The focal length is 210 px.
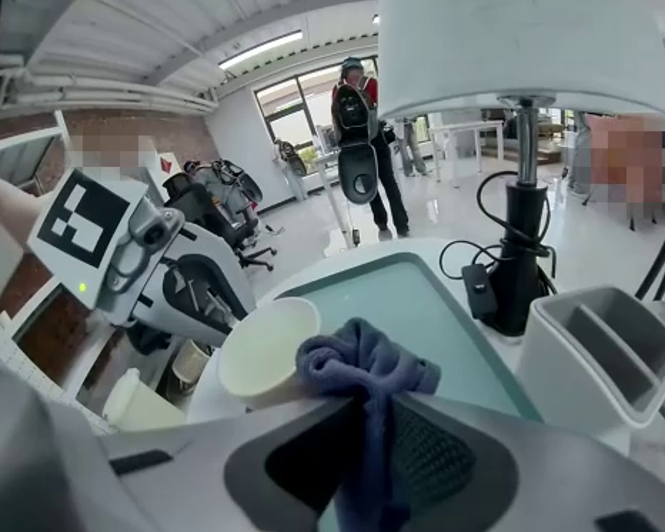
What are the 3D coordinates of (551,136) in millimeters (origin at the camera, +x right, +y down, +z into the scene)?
(3839, -2554, 2415)

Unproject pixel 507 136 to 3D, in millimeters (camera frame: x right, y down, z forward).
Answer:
(3094, -2528, 2896)

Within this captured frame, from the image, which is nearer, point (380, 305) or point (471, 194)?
point (380, 305)

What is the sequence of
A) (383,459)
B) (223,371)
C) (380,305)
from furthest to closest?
1. (380,305)
2. (223,371)
3. (383,459)

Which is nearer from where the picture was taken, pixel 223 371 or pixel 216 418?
pixel 223 371

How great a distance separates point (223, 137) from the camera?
402.9 cm

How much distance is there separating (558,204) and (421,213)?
1412mm

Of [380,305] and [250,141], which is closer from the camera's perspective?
[380,305]

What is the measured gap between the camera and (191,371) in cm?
118.2

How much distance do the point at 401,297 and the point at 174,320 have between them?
9.55 inches

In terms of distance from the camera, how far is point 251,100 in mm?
3730

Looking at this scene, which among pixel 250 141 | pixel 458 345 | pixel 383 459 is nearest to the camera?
pixel 383 459

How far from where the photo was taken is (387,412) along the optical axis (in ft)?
0.300

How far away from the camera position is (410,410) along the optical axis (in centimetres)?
7.5

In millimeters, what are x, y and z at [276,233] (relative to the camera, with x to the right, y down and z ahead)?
(-803, -467, 3085)

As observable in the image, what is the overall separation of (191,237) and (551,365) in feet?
0.918

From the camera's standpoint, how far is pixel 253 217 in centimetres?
220.2

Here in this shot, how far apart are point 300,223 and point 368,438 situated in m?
3.141

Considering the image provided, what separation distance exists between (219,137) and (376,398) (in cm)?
534.7

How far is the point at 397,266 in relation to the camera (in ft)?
1.059

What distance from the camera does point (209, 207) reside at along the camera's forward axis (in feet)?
5.719

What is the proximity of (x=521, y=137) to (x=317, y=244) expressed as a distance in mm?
2183

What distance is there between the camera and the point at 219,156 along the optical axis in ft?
13.748
